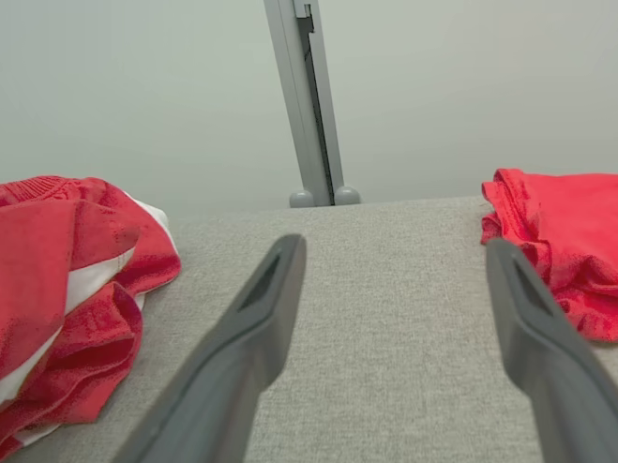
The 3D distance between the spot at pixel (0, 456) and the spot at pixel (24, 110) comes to 24.5 inches.
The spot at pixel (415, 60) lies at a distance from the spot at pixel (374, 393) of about 18.8 inches.
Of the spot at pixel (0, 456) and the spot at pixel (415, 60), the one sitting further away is the spot at pixel (415, 60).
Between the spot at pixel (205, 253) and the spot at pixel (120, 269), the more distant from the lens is the spot at pixel (205, 253).
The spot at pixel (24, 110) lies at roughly 28.5 inches from the camera.
